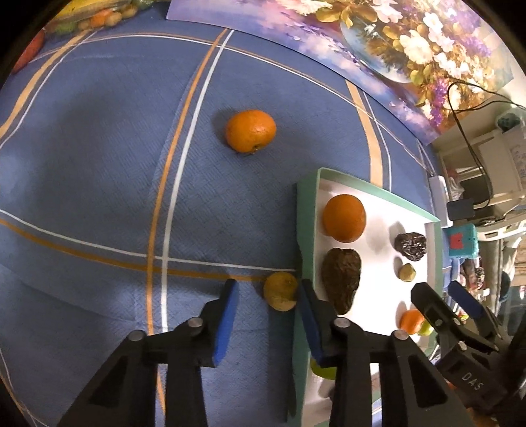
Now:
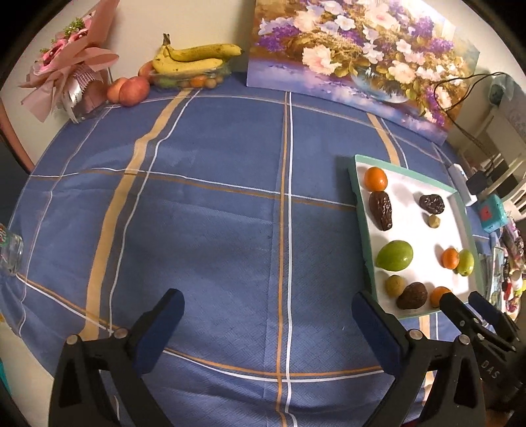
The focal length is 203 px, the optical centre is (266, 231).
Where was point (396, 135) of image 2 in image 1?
[381, 123]
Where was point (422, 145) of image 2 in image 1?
[408, 143]
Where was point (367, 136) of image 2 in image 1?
[343, 120]
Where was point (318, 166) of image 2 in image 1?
[236, 182]
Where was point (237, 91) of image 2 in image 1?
[147, 27]
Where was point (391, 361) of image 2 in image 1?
on the gripper
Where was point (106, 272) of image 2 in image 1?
out of view
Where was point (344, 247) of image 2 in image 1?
[262, 351]
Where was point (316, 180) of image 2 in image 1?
[225, 219]
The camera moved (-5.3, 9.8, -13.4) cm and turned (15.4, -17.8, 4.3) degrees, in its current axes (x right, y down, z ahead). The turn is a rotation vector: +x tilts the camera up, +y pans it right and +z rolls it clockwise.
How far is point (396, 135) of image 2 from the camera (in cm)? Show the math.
Same point in image 1: (381, 123)
Lens distortion: too large to triangulate
Estimated depth ≈ 35.9 cm
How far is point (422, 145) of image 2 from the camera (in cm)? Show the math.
Same point in image 1: (408, 143)
Lens distortion: too large to triangulate
Estimated depth ≈ 37.3 cm
